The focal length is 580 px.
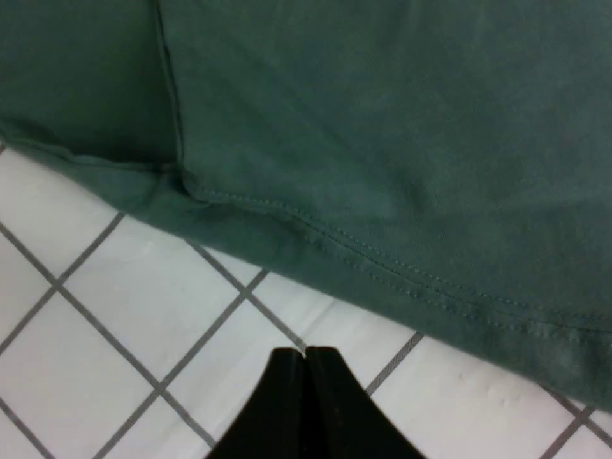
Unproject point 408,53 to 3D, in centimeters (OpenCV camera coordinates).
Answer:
(3.5, -6.0, 20.0)

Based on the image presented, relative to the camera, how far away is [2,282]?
206 mm

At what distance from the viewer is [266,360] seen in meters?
0.194

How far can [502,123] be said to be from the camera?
193 mm

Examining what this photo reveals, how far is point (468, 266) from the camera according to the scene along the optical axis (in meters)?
0.186

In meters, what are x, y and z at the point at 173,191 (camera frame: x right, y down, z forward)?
(-0.046, -0.013, 0.198)

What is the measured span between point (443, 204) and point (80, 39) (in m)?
0.144

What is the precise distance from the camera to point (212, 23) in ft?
0.686

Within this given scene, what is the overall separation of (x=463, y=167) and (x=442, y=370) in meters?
0.066

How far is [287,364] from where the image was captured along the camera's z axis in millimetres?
104

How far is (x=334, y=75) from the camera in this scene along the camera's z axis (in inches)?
7.93

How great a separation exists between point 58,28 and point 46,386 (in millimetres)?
131

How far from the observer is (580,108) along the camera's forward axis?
191 millimetres

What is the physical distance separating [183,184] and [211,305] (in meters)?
0.043

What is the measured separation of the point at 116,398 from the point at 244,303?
2.17 inches

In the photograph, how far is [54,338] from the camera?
0.201 m

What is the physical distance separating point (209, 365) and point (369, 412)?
0.384ft

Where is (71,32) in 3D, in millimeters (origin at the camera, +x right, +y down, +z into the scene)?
(-87, -73, 214)
